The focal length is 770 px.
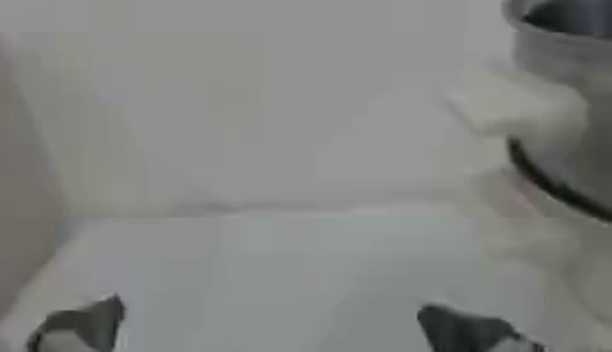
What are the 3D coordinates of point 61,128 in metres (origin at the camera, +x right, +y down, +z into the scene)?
(-0.240, -0.047, 0.729)

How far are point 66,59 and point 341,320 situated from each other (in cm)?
36.6

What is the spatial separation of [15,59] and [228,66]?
8.14 inches

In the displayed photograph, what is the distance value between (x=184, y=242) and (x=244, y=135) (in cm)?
11.7

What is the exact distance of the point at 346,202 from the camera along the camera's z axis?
0.734 meters

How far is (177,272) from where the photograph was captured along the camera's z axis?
641 mm

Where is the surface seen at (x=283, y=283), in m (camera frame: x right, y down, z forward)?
(-0.019, 0.084, 0.607)

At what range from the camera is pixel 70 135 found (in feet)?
2.400

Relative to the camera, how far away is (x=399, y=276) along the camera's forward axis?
59.4cm

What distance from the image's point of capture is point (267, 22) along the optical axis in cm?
69.3

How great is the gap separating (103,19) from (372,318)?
370 mm

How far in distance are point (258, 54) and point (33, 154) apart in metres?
0.246

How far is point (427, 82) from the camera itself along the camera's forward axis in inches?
27.86

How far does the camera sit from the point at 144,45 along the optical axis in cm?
70.1

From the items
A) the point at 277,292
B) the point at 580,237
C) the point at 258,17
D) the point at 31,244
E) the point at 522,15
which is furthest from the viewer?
the point at 31,244

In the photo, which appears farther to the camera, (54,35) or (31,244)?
(31,244)

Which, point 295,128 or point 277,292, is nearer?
point 277,292

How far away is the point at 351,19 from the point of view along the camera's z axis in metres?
0.691

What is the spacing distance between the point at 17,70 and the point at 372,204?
0.362 metres

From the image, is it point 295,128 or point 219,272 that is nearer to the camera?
point 219,272

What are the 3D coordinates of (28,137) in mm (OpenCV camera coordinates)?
(-274, -38, 733)

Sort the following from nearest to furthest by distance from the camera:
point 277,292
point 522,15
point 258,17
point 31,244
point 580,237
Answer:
1. point 580,237
2. point 522,15
3. point 277,292
4. point 258,17
5. point 31,244

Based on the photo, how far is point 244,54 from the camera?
0.703 meters
